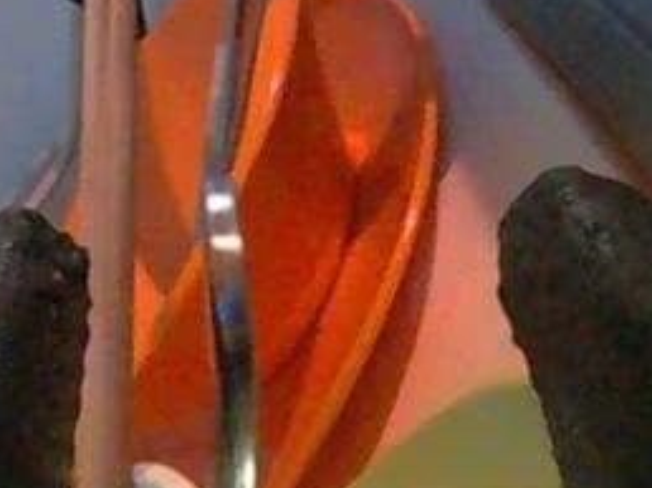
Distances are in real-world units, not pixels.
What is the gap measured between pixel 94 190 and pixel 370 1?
6.80 inches

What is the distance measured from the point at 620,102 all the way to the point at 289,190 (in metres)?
0.08

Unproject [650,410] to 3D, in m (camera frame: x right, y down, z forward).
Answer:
(0.023, 0.012, 0.076)

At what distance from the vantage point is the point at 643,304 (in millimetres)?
80

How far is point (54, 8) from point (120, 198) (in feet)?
0.99

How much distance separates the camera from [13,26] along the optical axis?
17.86 inches

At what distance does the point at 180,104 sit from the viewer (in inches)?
14.38

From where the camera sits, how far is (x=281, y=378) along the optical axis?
287mm

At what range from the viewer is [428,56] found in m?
0.29

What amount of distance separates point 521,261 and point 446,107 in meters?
0.19

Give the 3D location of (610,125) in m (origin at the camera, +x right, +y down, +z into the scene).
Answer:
(0.059, -0.025, 0.218)

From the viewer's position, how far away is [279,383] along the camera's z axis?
28.6 cm

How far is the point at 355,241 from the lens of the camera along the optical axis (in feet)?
0.95

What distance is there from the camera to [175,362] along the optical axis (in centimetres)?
24.7

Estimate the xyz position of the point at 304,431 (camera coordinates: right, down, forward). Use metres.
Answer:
(-0.006, 0.046, 0.252)

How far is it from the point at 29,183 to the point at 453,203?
0.968 ft

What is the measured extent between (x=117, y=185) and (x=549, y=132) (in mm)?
107

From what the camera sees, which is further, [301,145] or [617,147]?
[301,145]

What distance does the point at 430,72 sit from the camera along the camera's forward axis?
11.27 inches
